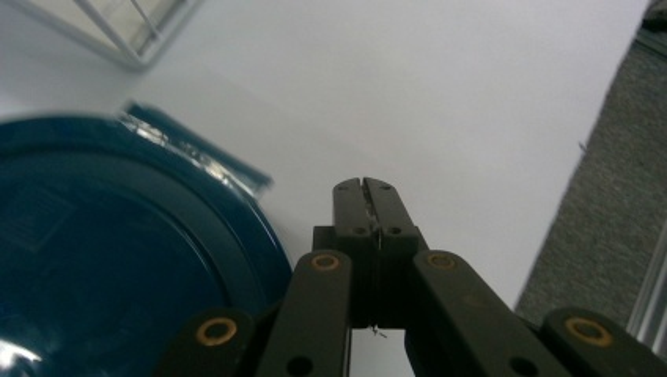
I'm wondering how far point x=342, y=139 is from point x=626, y=95. I need it in cm. Number only. -> 126.9
Depth of point x=312, y=58 from the viewer, in cm? Number only. -> 18.5
So how far away from us is point x=331, y=285 in this picture, in cm? Number only. -> 6.6
How far off is point x=342, y=139 from whoever took this picture, in cm? Number only. -> 17.8
